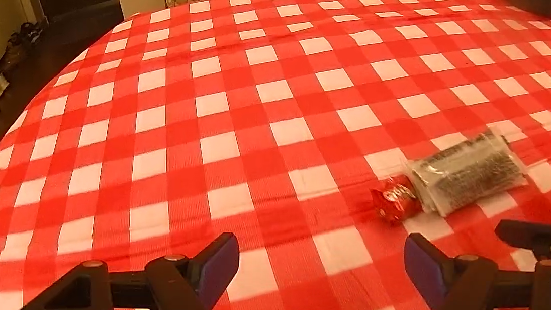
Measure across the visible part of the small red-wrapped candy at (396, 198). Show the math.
Physical size ≈ 2.6 cm
Edge pixels: (375, 208), (415, 190)
Size in the image = sqrt((415 - 375)^2 + (208 - 190)^2) = 44 px
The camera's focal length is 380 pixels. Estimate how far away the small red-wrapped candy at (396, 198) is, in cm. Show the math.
Distance from the camera = focal length * physical size / size in the image = 380 * 2.6 / 44 = 22.5 cm
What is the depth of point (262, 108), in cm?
29.5
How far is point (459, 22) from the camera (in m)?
0.411
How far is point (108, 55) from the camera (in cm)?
37.0
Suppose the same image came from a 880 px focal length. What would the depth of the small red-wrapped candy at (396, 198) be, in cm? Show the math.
Distance from the camera = focal length * physical size / size in the image = 880 * 2.6 / 44 = 52.0 cm
